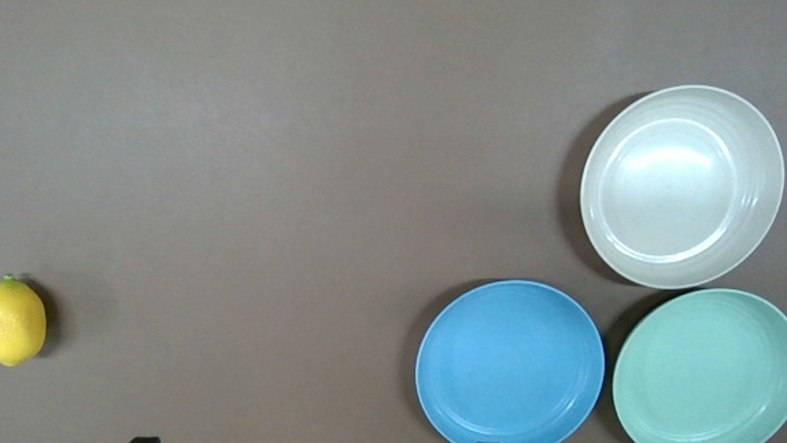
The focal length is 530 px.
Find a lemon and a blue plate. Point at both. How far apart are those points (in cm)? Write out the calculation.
Lemon: at (8, 317), depth ≈ 52.2 cm
Blue plate: at (510, 357), depth ≈ 56.8 cm
Gap in the image plane ≈ 51.2 cm
Depth gap = 56.8 - 52.2 = 4.6 cm
Total distance = √(gap in the image plane² + depth gap²) = √(51.2² + 4.6²) = 51.4 cm
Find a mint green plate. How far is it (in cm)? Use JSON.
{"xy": [699, 377], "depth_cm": 56.5}
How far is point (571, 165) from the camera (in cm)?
53.5
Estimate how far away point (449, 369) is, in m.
0.571
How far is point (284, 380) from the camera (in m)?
0.586
